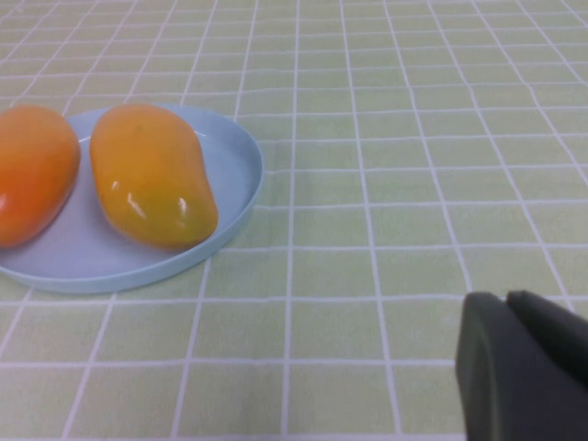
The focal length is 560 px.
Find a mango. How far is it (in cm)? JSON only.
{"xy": [153, 192], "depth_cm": 31.4}
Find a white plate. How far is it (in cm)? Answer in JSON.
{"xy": [78, 256], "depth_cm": 34.5}
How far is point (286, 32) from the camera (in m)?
0.638
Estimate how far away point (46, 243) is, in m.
0.355
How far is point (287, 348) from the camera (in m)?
0.288
